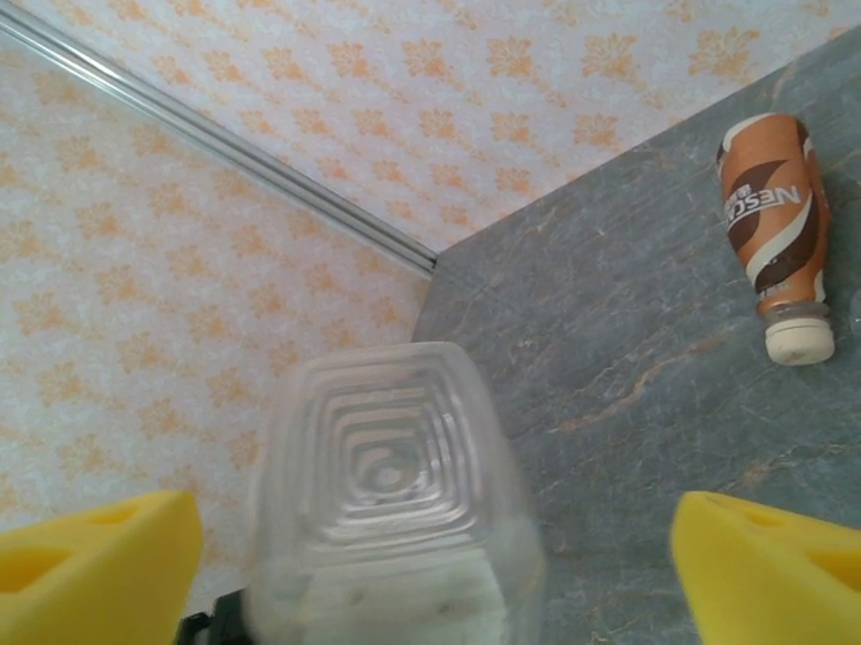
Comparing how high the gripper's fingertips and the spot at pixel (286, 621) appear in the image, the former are higher.
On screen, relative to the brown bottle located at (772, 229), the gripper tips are lower.
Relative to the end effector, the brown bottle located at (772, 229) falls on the right.
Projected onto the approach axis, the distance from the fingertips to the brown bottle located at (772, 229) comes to 23.9 centimeters.
